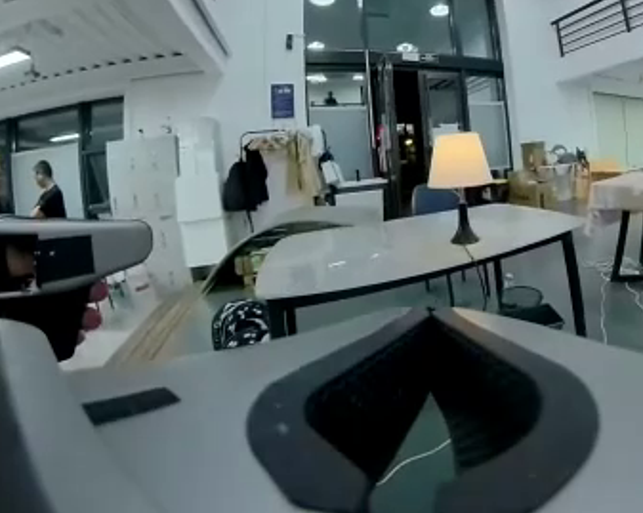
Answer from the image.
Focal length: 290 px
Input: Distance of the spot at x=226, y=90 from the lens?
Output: roughly 3.51 meters
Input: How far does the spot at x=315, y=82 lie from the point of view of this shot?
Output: roughly 3.80 meters
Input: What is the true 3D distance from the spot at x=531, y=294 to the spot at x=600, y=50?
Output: roughly 4.89 meters
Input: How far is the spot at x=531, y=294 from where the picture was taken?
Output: roughly 1.29 meters
